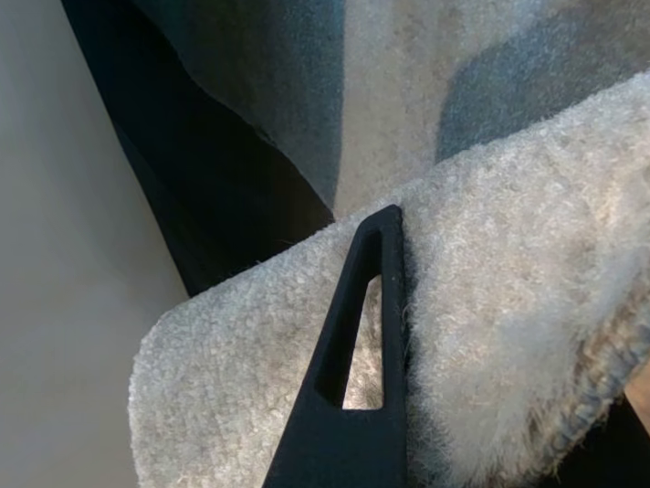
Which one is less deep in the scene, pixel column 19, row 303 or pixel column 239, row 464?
Pixel column 239, row 464.
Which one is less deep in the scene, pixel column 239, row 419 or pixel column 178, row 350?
Pixel column 239, row 419.
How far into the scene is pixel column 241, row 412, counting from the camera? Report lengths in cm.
Roughly 15.6 centimetres.
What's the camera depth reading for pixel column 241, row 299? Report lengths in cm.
Roughly 16.9 centimetres.
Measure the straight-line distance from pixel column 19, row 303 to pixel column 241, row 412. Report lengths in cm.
Roughly 20.3 centimetres.
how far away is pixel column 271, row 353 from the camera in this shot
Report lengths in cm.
Roughly 15.4 centimetres.
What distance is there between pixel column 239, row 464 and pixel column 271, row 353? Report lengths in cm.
Roughly 2.9 centimetres.
